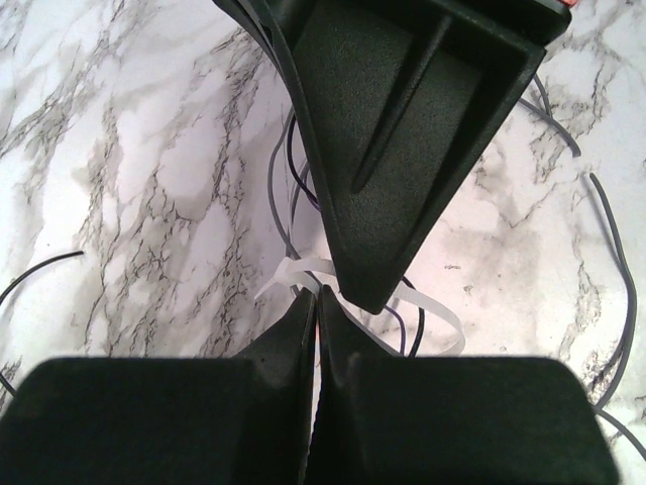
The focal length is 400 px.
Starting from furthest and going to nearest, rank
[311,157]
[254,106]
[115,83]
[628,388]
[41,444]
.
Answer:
[115,83] > [254,106] > [628,388] > [311,157] > [41,444]

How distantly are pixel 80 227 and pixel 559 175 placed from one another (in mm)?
315

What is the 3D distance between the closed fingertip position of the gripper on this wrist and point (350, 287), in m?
0.037

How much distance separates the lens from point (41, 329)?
0.838ft

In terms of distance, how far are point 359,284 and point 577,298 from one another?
15.8cm

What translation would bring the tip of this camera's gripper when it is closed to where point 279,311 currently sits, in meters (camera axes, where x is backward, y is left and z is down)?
(-0.084, 0.020, 0.022)

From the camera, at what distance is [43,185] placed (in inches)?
11.52

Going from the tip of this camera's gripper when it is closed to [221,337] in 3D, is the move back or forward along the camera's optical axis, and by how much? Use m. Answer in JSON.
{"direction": "forward", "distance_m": 0.085}

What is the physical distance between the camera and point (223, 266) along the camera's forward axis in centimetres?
24.9

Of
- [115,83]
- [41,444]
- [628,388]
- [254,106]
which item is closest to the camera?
[41,444]

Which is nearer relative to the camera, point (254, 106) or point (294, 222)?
point (294, 222)

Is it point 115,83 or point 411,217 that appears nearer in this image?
point 411,217

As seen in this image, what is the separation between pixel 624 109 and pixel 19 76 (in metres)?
0.456

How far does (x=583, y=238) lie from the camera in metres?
0.219

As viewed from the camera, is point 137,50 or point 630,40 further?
point 137,50

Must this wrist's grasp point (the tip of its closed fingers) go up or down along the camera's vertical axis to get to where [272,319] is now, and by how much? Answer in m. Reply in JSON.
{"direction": "down", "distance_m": 0.027}

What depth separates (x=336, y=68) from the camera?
106 mm

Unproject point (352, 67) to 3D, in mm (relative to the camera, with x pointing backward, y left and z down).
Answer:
(-106, -8, -47)

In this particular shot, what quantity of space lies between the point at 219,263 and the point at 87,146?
0.151 m

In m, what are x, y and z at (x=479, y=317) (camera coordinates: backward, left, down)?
(-0.215, -0.086, 0.040)

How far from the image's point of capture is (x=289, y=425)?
2.06 inches

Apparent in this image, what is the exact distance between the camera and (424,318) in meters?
0.219

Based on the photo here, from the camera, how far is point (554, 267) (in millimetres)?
216

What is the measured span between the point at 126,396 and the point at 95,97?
35.0 centimetres

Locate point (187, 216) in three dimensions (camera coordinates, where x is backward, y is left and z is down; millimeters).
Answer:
(-264, 91, -18)

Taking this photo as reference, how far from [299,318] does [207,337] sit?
14.7 centimetres

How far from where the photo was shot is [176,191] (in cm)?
27.2
